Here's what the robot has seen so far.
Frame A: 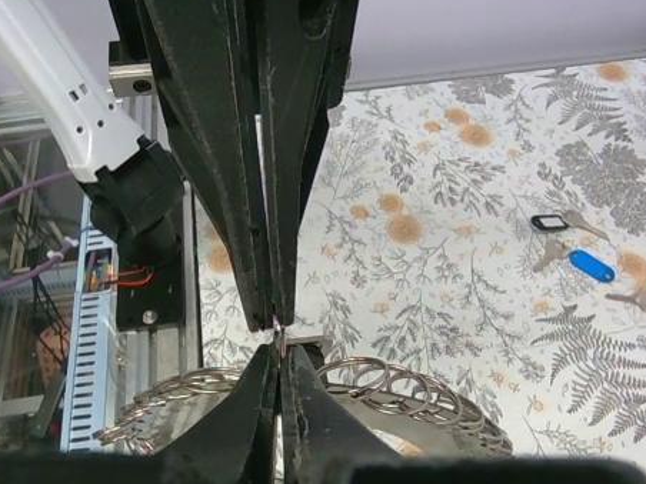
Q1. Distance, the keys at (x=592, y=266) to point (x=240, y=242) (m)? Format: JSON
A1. {"value_m": 0.551}

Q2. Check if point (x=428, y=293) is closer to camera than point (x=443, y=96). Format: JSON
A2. {"value": true}

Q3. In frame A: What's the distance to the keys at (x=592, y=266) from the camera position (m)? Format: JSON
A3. {"value_m": 0.604}

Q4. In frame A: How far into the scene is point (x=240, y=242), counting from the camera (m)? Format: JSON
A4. {"value_m": 0.144}

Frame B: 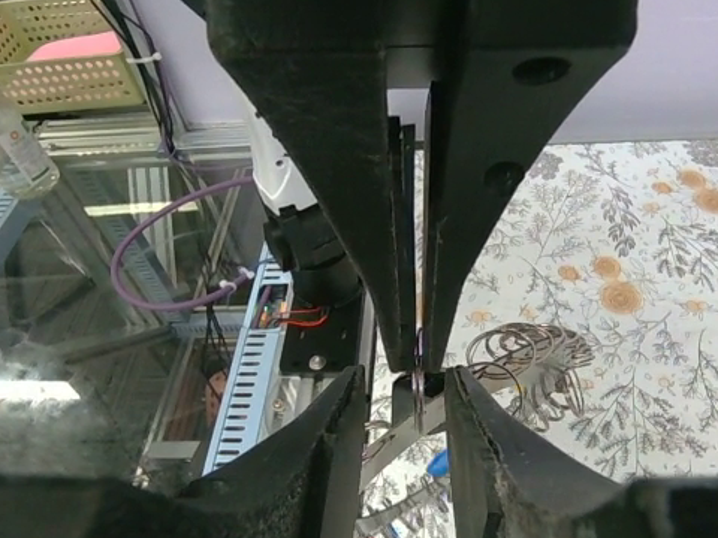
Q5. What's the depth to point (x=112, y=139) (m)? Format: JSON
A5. {"value_m": 0.843}

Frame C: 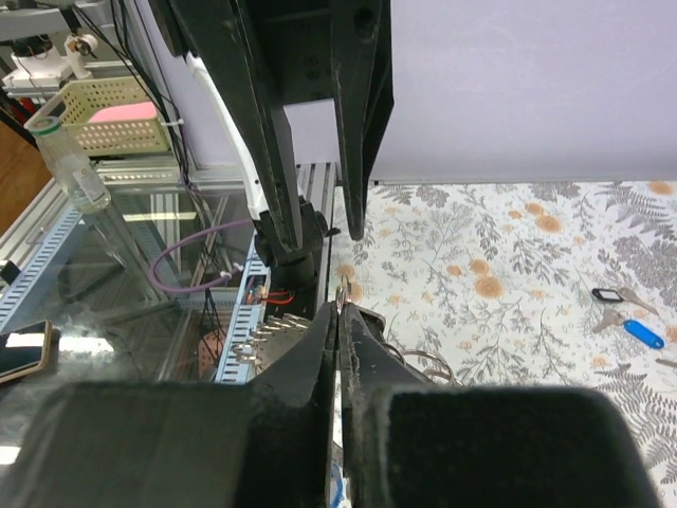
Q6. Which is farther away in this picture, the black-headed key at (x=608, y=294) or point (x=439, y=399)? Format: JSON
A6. {"value": "black-headed key at (x=608, y=294)"}

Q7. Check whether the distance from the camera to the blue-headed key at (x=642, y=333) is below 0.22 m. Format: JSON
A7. {"value": false}

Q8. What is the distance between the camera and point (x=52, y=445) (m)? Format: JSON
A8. {"value_m": 0.031}

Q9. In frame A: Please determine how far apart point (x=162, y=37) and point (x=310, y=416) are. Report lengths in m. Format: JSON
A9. {"value_m": 0.089}

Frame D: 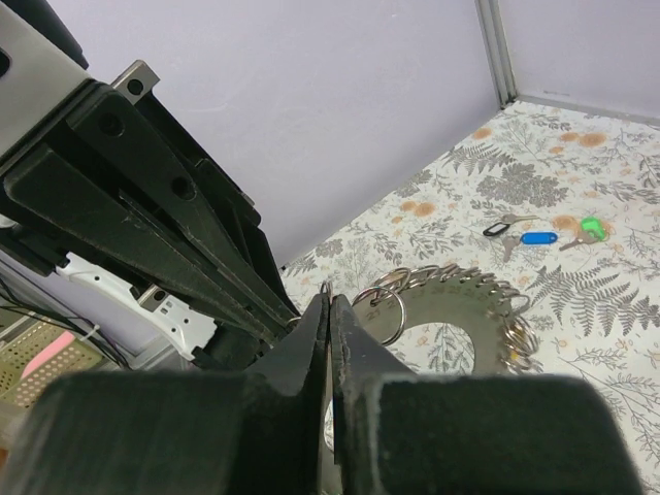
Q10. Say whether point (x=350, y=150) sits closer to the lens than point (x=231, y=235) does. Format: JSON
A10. {"value": false}

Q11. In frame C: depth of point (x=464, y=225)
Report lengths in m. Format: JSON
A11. {"value_m": 0.686}

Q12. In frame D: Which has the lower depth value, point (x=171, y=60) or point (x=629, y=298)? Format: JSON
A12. {"value": "point (x=629, y=298)"}

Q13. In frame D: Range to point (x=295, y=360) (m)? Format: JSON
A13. {"value_m": 0.086}

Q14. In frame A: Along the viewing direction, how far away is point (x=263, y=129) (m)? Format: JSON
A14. {"value_m": 0.140}

